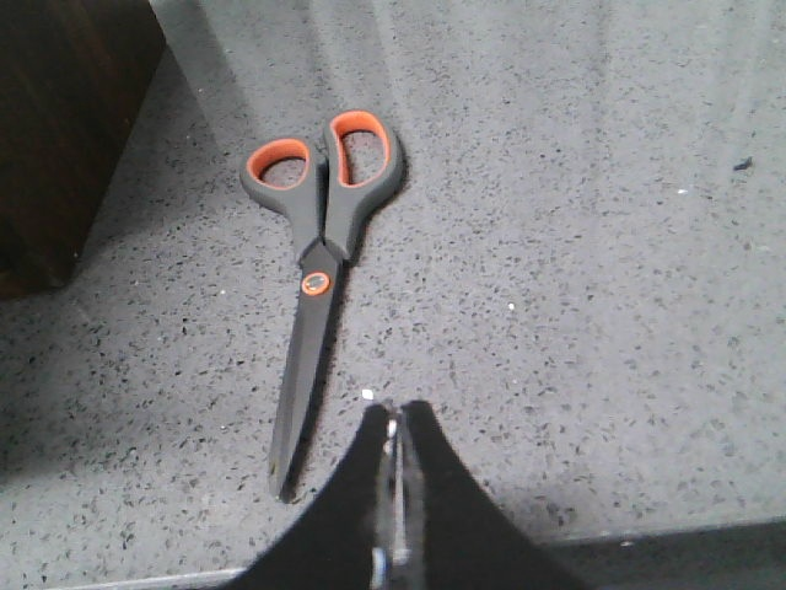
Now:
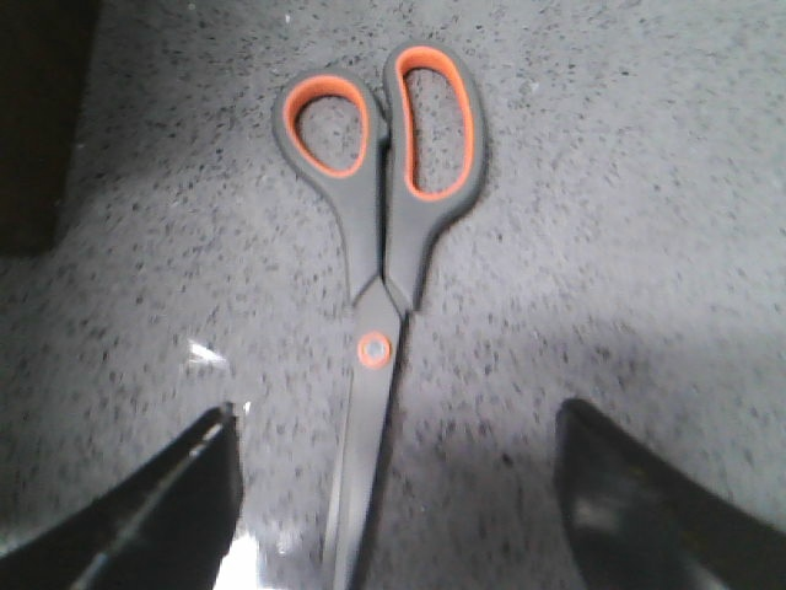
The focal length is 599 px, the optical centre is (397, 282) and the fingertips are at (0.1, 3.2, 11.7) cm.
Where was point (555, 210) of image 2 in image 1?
[463, 185]
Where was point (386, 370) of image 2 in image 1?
[326, 295]
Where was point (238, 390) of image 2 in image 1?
[206, 343]
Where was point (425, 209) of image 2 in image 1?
[354, 192]
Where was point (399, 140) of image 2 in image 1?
[334, 162]
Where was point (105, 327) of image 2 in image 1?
[100, 324]
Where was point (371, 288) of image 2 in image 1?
[314, 249]
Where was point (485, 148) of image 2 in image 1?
[404, 160]
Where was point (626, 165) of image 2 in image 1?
[516, 149]
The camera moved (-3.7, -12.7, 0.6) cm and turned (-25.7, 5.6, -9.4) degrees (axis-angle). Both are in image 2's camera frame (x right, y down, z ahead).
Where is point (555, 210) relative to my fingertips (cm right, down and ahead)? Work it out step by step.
In image 1: (463, 185)
Lens distortion: small
Without the rotation = (463, 185) rotated by (25.7, -5.6, 9.4) degrees = (453, -122)
Parallax in y = -122 - 210 = -332 px
Pixels from centre = -122 - 282 = -404 px
Depth = (focal length * move down - pixels from centre * move ahead) / parallax = (599 * (-12.7) - (-404) * 0.6) / (-332) = (-7607.3 - (-242.4)) / (-332) = -7364.9 / (-332) = 22.2 cm
Right of the camera = (x - centre x) * depth / focal length = (555 - 397) * 22.2 / 599 = 5.9 cm
Down from the camera = (y - centre y) * depth / focal length = (210 - 282) * 22.2 / 599 = -2.7 cm
From the fingertips = (right, down, depth) - fingertips = (5.9, -2.7, 22.2) - (0.1, 3.2, 11.7) = (5.8, -5.9, 10.5) cm
Would closing now pinch that exact spot? no
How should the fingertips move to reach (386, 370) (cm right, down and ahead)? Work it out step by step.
In image 1: (326, 295)
Lens distortion: small
Without the rotation = (326, 295) rotated by (25.7, -5.6, 9.4) degrees = (277, -11)
Parallax in y = -11 - 370 = -381 px
Pixels from centre = -11 - 282 = -293 px
Depth = (focal length * move down - pixels from centre * move ahead) / parallax = (599 * (-12.7) - (-293) * 0.6) / (-381) = (-7607.3 - (-175.8)) / (-381) = -7431.5 / (-381) = 19.5 cm
Right of the camera = (x - centre x) * depth / focal length = (386 - 397) * 19.5 / 599 = -0.4 cm
Down from the camera = (y - centre y) * depth / focal length = (370 - 282) * 19.5 / 599 = 2.9 cm
From the fingertips = (right, down, depth) - fingertips = (-0.4, 2.9, 19.5) - (0.1, 3.2, 11.7) = (-0.5, -0.3, 7.8) cm
Would closing now pinch that exact spot? no
